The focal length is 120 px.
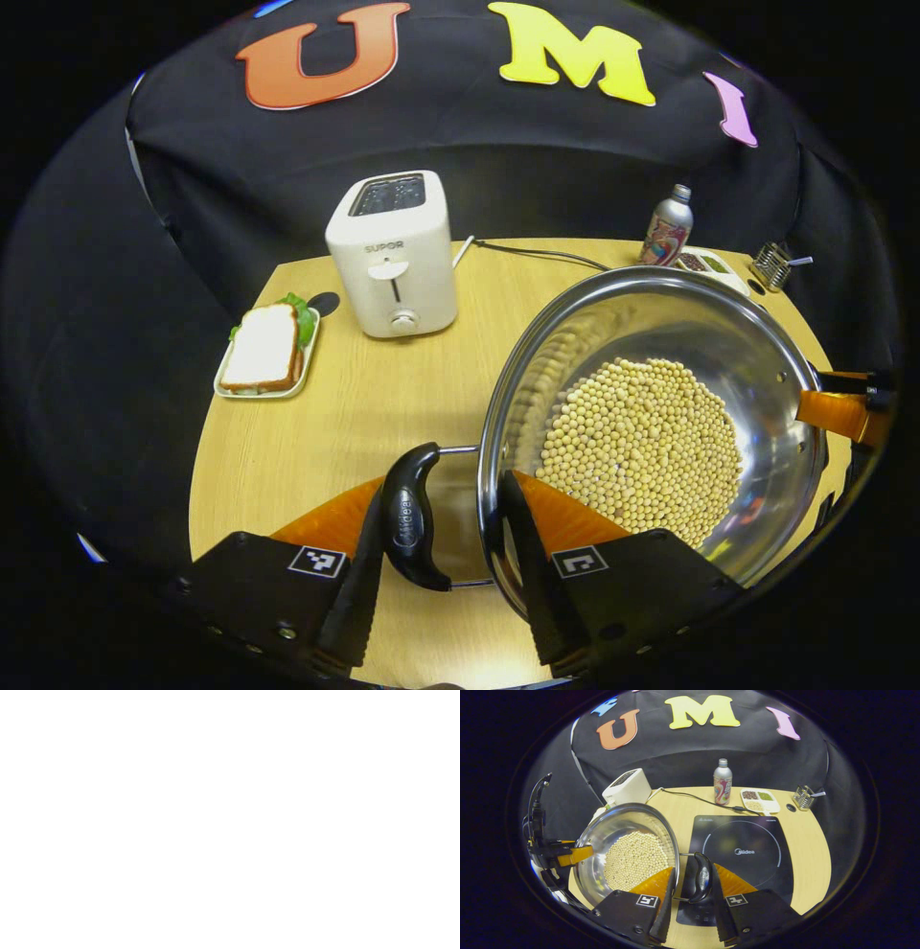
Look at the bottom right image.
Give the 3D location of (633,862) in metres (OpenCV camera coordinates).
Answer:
(-0.116, 0.092, 0.206)

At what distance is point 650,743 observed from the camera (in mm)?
458

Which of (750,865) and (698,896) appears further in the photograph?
(750,865)

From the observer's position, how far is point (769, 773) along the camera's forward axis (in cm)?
49.6

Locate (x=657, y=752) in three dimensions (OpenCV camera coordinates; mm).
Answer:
(-179, -424, 506)

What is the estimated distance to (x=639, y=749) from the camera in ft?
1.582

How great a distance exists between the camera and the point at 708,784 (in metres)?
0.646

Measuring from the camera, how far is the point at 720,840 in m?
0.296

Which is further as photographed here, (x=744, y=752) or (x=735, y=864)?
(x=744, y=752)

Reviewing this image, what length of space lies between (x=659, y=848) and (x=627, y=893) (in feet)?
0.492

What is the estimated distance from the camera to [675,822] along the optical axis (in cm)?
43.0

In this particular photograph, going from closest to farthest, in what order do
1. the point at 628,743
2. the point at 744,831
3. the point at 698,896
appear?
the point at 698,896 < the point at 744,831 < the point at 628,743

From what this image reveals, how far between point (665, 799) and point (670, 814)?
132mm

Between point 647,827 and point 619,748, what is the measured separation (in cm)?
65.5

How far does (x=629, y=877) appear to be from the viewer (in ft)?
0.600

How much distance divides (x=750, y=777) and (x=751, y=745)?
8.85 inches

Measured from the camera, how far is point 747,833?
0.292 metres

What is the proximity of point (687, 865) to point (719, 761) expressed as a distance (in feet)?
1.212

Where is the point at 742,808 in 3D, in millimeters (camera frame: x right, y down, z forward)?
(195, -55, 402)

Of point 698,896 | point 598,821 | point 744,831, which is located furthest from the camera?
point 744,831

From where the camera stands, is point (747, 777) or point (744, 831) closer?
point (744, 831)

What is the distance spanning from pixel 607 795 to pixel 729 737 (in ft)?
2.052

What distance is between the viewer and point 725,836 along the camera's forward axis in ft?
0.992
